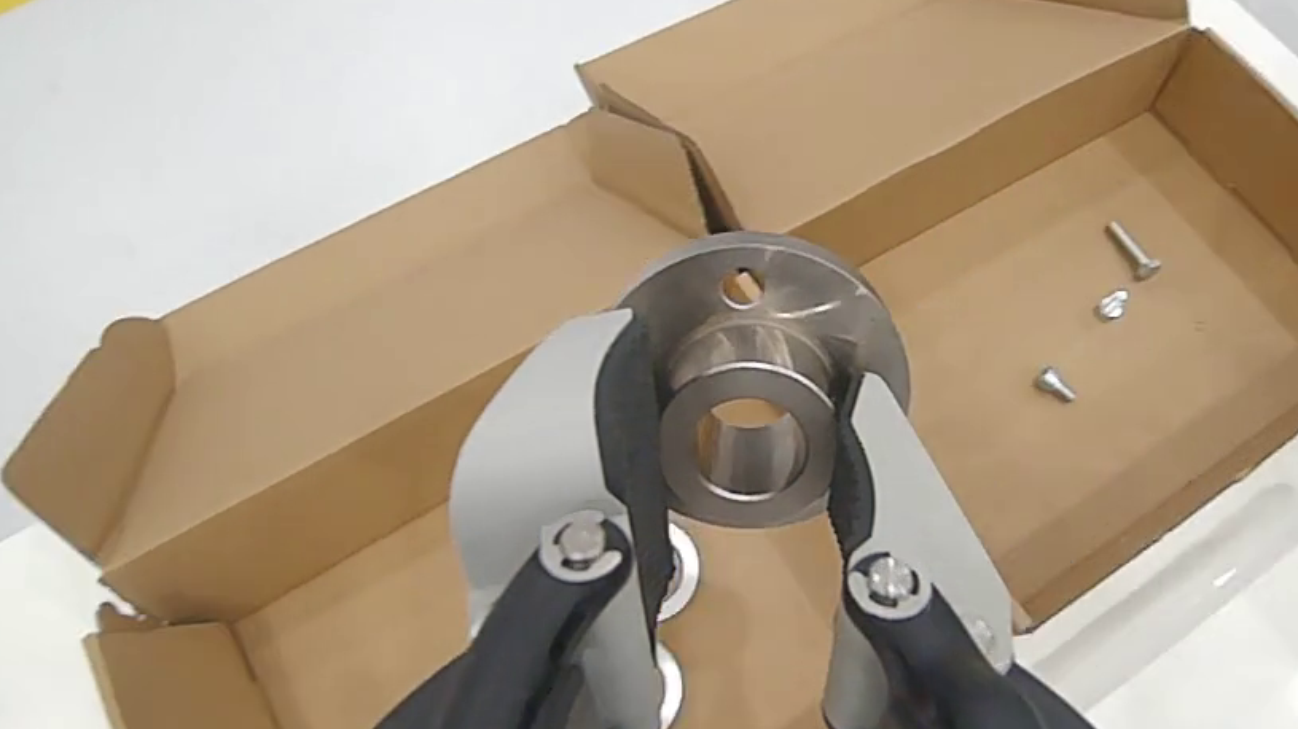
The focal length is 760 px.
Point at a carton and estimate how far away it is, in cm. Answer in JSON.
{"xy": [959, 96], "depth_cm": 43.9}
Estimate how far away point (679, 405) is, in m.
0.14
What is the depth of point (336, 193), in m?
1.28
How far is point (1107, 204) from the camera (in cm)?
47.0
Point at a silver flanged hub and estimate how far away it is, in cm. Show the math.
Pixel: (760, 330)
Endpoints: (740, 233), (808, 516)
Span in pixels = sqrt((808 - 740)**2 + (516 - 233)**2) = 291 px
True span ~ 5.4 cm
Distance = focal length * true span / span in pixels = 760 * 5.4 / 291 = 14.1 cm
